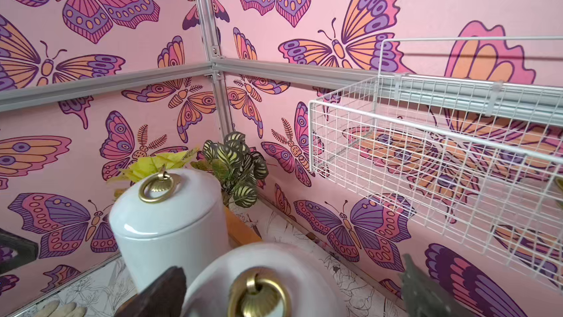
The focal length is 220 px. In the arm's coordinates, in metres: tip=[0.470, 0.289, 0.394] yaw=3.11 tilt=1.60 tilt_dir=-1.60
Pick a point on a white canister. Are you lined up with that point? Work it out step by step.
White canister: pixel (212, 294)
Spot straight below the gripper: (292, 280)
Offset right in the picture: about -0.033 m
Offset up in the picture: about -0.005 m
Picture right, in the arm's axes = (cos(yaw), sin(yaw)) = (cos(3.11), sin(3.11)) = (-1.000, 0.032)
Picture up, in the arm's axes = (-sin(yaw), cos(yaw)) = (-0.032, -1.000)
Move = offset right * picture right + offset up * picture up = -0.033 * (-1.000, 0.032) + (-0.005) * (-0.032, -1.000) = (0.033, 0.004) m
New position = tip + move = (0.470, 0.289) + (0.033, 0.004) = (0.503, 0.293) m
Length of the move = sqrt(0.033^2 + 0.004^2) = 0.033 m
Lined up (within 0.02 m)? 0.033 >= 0.02, so no
